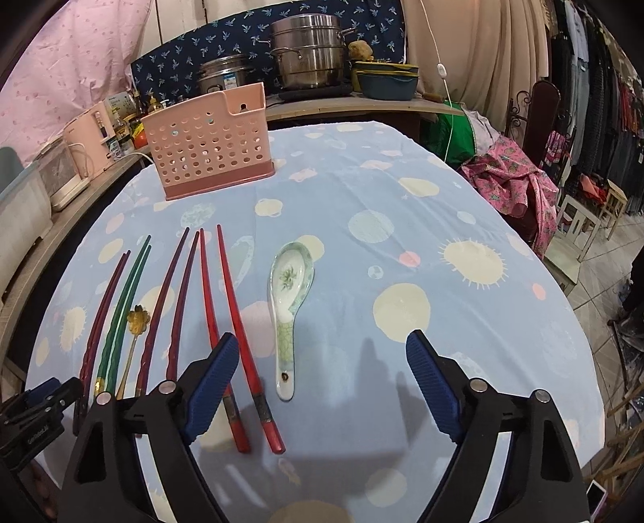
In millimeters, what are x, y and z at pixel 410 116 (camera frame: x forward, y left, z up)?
(742, -316, 558)

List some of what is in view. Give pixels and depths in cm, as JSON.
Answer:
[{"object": "pink perforated utensil holder", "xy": [209, 141], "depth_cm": 29.0}, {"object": "gold flower spoon", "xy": [137, 322], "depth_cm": 17.8}, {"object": "white ceramic spoon", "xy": [288, 306], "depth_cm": 19.0}]

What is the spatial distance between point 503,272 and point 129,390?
1.143 feet

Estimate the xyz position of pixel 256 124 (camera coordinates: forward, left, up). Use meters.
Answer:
(0.296, 0.093, 0.204)

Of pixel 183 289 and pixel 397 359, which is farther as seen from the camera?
pixel 183 289

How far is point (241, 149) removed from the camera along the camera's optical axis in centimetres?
31.4

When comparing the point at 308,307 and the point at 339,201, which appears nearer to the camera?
the point at 308,307

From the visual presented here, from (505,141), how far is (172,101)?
1.675 metres

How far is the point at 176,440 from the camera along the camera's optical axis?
4.5 centimetres

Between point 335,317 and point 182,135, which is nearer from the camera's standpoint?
point 335,317

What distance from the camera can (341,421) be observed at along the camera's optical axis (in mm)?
129

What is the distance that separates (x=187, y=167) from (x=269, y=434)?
1.174 ft

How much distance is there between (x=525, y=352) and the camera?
0.139 meters

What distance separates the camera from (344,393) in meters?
0.142

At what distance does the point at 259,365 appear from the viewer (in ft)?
0.518

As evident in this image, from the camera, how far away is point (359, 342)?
16.5 cm

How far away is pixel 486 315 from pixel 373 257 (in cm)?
11.1

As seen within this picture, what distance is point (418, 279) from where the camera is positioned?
0.645ft
